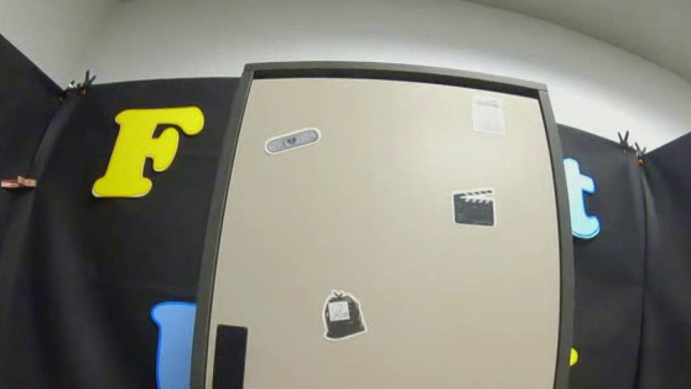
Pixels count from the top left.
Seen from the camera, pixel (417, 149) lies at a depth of 421 mm.
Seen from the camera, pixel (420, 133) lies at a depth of 430 mm.
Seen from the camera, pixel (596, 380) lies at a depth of 811 mm.
